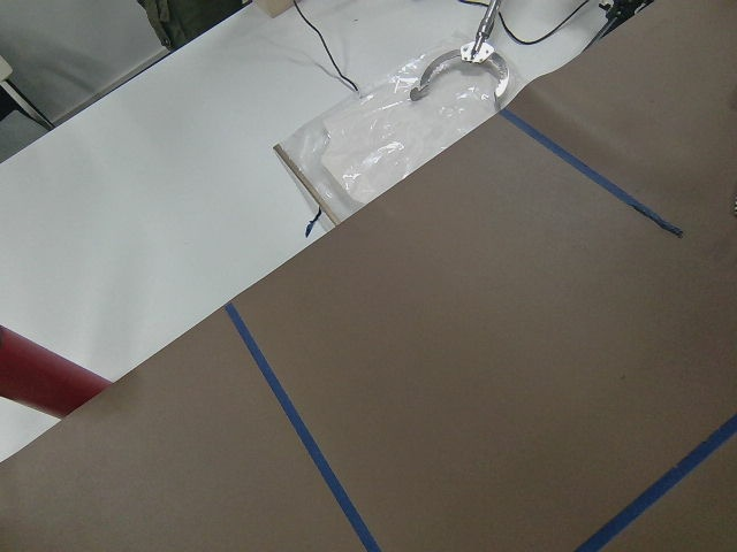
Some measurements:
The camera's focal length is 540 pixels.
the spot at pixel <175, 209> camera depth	85.2 centimeters
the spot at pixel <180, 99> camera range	99.2 centimeters
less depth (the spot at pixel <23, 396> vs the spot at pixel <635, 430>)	the spot at pixel <635, 430>
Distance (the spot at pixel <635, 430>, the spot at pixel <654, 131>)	33.3 centimeters
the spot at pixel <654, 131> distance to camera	58.5 centimeters
